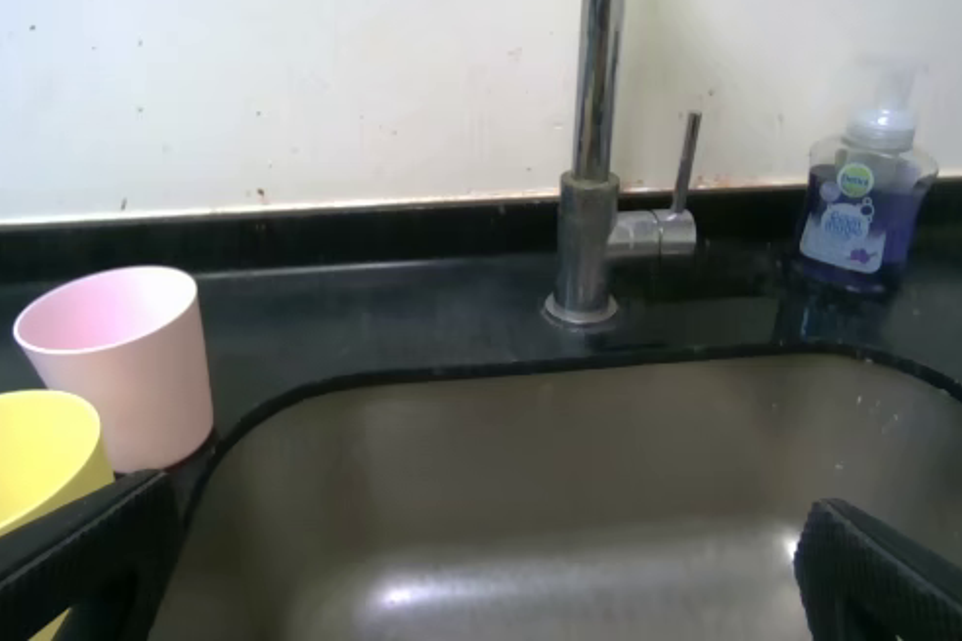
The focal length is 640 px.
If you stuck a marker halfway between the pink cup and the faucet, which side of the marker would the pink cup be on, left or right?
Left.
Viewed upside down, would the faucet look higher in the photo than the pink cup?
No.
Is the gripper's left side, from the camera's view, the side facing the pink cup?
Yes.
